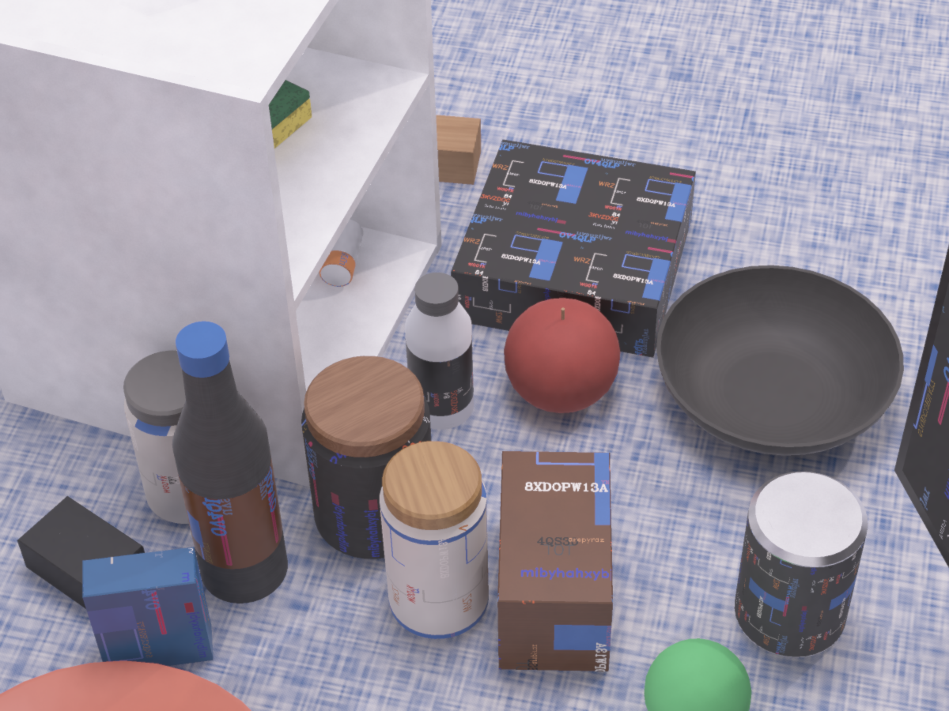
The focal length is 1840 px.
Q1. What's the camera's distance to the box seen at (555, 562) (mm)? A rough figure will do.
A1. 1166

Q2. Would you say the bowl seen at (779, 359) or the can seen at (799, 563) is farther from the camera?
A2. bowl

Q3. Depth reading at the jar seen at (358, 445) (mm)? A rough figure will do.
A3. 1174

